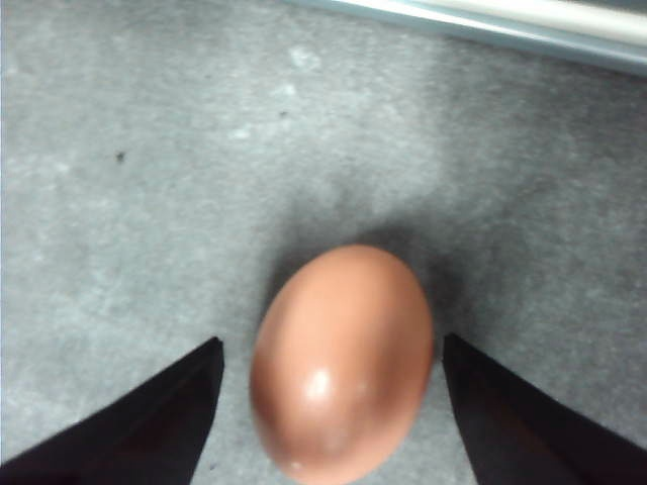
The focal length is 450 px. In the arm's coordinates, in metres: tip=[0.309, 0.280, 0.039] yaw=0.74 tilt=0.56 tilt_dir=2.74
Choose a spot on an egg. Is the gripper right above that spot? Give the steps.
Egg: at (340, 371)
Where the gripper would land: (335, 350)
Offset right in the picture ~ 0.006 m
Offset up in the picture ~ -0.002 m
Picture right, in the arm's axes = (cos(yaw), sin(yaw)) = (cos(0.74), sin(0.74)) = (0.738, 0.674)
Picture up, in the arm's axes = (-sin(yaw), cos(yaw)) = (-0.674, 0.738)
Move = offset right * picture right + offset up * picture up = 0.006 * (0.738, 0.674) + (-0.002) * (-0.674, 0.738) = (0.006, 0.003) m
New position = tip + move = (0.309, 0.280) + (0.006, 0.003) = (0.315, 0.283) m
Distance to move = sqrt(0.006**2 + 0.003**2) = 0.007 m
Lined up (within 0.02 m)? 0.007 < 0.02, so yes
